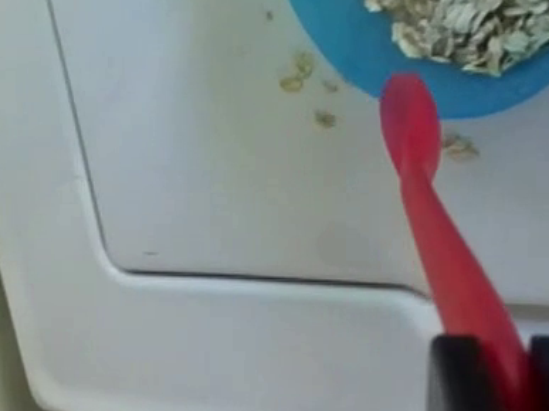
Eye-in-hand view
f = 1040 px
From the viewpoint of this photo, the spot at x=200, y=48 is four hundred thirty-seven millimetres away.
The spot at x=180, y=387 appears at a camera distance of five hundred four millimetres.
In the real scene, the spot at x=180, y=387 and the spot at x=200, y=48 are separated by one hundred sixty-eight millimetres, point to point.
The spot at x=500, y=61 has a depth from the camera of three hundred twenty-five millimetres.
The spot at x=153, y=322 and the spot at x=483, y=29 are two hundred thirty-nine millimetres apart.
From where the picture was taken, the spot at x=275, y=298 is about four hundred forty-six millimetres away.
